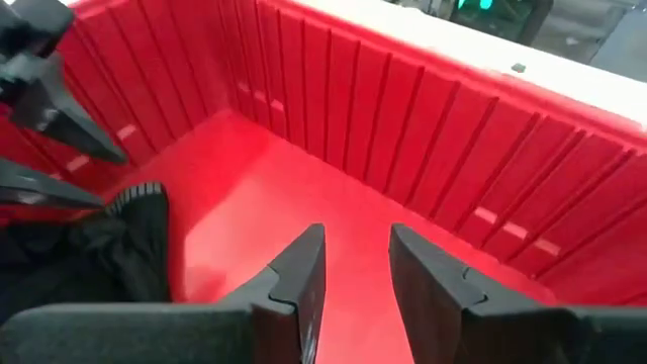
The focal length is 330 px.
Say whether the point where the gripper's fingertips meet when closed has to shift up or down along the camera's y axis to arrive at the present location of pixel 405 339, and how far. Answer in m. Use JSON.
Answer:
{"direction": "down", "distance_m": 0.135}

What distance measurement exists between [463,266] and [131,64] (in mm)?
414

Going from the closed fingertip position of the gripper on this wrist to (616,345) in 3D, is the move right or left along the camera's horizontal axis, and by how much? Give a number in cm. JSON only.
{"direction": "right", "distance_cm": 2.1}

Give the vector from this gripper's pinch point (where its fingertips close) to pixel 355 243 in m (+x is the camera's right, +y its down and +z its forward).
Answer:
(0.025, 0.051, 0.275)

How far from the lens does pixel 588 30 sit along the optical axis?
234.9 cm

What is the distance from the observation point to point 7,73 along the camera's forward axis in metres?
0.199

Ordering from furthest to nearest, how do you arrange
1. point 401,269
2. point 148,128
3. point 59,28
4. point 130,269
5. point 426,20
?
point 426,20 > point 148,128 > point 130,269 > point 59,28 > point 401,269

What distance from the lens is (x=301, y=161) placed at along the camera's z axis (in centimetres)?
45.8

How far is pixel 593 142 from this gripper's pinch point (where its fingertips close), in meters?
0.221

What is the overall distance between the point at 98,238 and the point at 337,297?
24.6 centimetres

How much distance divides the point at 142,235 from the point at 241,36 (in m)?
0.252

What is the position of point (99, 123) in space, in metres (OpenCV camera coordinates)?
(-0.254, -0.067, 0.366)

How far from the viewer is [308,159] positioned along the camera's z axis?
0.460m

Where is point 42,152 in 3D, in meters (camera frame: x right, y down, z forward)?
(-0.289, -0.032, 0.332)

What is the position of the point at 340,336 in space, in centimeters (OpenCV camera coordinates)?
(1.5, 15.2, 32.4)

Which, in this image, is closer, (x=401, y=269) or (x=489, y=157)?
(x=401, y=269)

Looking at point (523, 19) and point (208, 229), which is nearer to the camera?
point (208, 229)

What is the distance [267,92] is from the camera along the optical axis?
0.433m

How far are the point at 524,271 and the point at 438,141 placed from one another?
0.581 feet

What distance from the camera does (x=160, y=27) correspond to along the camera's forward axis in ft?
1.229

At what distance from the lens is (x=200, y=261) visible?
368 millimetres

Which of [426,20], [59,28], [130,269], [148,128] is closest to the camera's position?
[59,28]

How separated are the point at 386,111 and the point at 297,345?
0.297 meters

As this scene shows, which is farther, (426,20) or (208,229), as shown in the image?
(426,20)

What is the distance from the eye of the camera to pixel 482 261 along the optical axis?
1.206 feet

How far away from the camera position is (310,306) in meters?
0.075

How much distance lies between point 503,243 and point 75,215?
475 millimetres
